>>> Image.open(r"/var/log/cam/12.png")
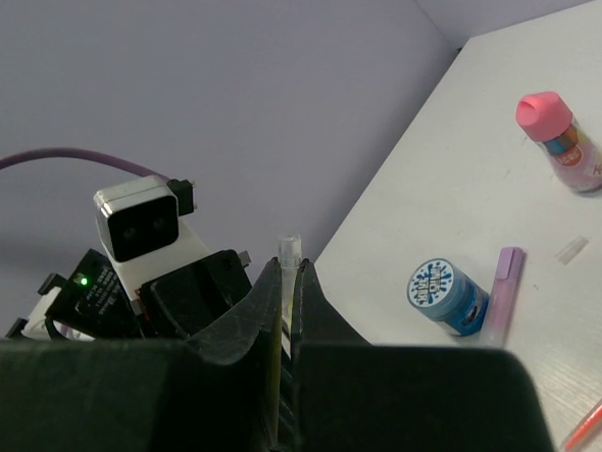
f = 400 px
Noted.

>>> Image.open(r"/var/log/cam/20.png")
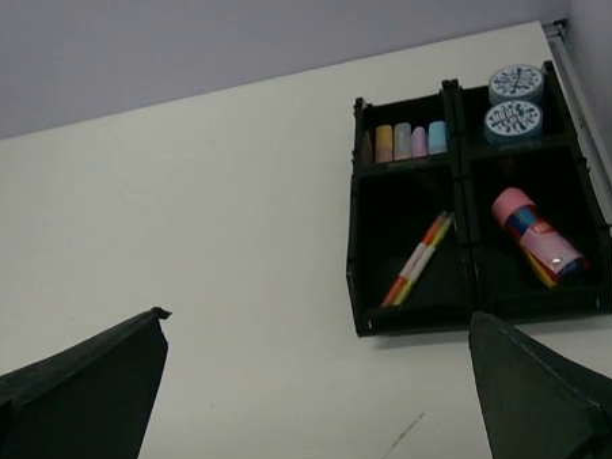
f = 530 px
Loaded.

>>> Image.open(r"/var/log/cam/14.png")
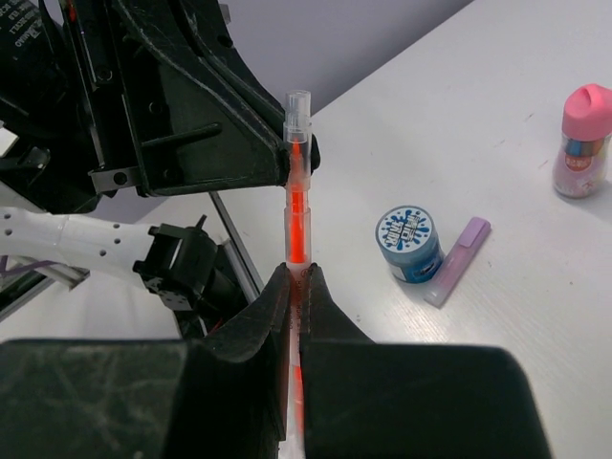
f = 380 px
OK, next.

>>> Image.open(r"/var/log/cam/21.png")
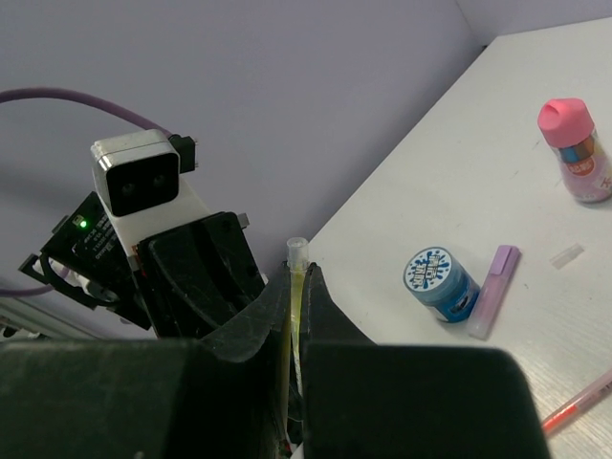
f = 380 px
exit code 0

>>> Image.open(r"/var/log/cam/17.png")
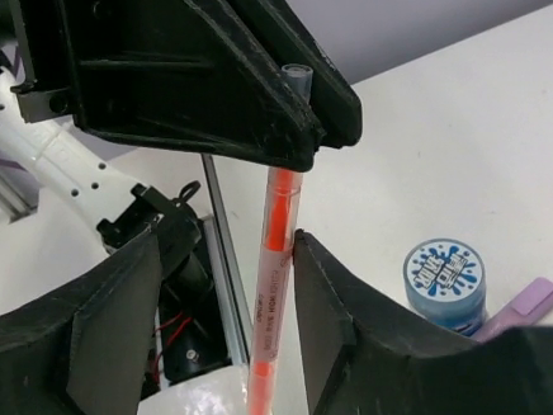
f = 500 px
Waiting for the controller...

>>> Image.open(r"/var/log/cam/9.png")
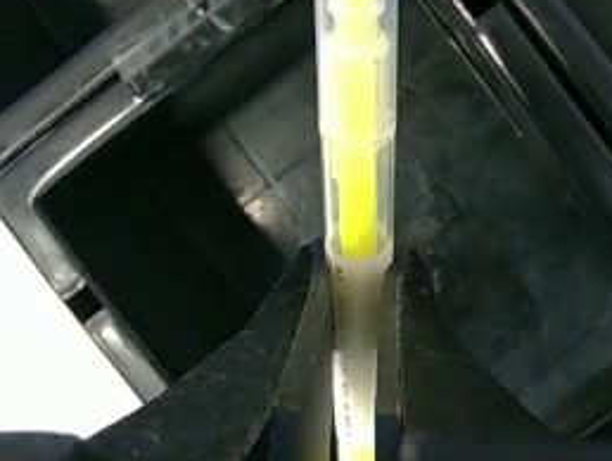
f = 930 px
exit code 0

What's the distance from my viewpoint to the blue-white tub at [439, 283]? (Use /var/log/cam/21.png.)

Its depth is about 40.3 cm.

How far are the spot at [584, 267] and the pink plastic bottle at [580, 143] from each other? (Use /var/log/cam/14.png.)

Roughly 12.3 cm in a straight line.

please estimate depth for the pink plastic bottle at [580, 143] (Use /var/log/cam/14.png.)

The depth is 35.8 cm.

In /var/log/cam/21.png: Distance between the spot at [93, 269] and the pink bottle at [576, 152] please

approx 44.5 cm

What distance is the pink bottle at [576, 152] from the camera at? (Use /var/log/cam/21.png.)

About 37.3 cm.

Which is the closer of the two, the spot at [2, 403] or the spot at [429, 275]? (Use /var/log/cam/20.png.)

It looks like the spot at [2, 403] is nearer.

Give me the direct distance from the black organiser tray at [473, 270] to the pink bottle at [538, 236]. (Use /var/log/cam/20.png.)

They're about 9.1 cm apart.

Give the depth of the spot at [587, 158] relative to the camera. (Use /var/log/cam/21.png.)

About 37.5 cm from the camera.

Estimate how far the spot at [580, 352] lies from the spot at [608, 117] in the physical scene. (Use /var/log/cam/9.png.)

Approximately 10.3 cm.

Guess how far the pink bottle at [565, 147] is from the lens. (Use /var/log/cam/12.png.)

Approximately 38.9 cm.

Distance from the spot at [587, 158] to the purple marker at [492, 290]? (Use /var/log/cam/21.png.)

Best guess: 16.6 cm.

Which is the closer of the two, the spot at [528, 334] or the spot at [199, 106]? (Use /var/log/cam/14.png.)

That would be the spot at [199, 106].

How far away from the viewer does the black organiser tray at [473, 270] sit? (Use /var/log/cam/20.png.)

48.4 cm, roughly.

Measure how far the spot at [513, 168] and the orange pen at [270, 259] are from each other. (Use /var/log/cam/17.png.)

~48.1 cm

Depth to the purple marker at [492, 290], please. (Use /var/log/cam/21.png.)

Its depth is about 42.1 cm.

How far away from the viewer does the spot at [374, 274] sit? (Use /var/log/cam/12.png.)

I'd say 62.9 cm.

